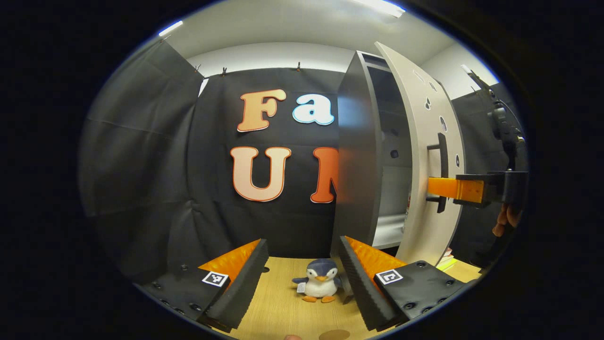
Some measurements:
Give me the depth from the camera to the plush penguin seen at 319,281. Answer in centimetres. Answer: approx. 36.3 cm
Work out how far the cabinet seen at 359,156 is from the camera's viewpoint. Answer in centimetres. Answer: approx. 39.7 cm
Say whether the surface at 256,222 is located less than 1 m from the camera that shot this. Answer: yes
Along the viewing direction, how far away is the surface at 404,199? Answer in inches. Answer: approx. 22.3 in
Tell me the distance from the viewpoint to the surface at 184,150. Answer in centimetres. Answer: approx. 70.6 cm
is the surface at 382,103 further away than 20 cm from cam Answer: yes
